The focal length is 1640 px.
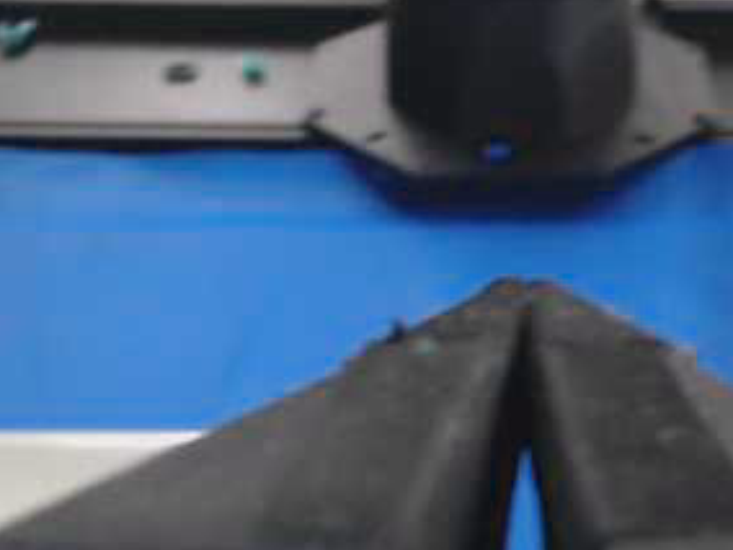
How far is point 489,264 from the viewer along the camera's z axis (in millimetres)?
708

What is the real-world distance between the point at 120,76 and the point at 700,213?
315mm

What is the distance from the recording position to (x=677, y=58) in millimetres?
825

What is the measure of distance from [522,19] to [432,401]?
0.613 metres

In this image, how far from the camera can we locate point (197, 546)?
0.092 m

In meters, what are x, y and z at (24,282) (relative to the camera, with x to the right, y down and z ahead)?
(-0.142, 0.003, 0.700)

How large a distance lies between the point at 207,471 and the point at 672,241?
2.081ft

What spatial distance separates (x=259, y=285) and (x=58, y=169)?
14.1 cm

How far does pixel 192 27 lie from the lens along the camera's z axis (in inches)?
35.40

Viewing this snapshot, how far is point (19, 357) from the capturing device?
0.656 meters

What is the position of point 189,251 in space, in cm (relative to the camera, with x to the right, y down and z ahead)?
(-7.6, -1.0, 71.8)

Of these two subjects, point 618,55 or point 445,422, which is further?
point 618,55

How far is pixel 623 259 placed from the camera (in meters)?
0.710

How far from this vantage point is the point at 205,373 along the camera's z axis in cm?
64.4

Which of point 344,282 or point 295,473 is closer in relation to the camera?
point 295,473

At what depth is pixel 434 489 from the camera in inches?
4.01

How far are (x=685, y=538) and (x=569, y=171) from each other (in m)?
0.646

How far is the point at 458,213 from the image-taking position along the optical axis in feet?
2.431

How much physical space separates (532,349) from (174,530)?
0.054 m

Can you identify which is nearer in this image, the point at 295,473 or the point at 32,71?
the point at 295,473

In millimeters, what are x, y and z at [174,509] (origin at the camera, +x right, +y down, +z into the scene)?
(-11, 14, 96)
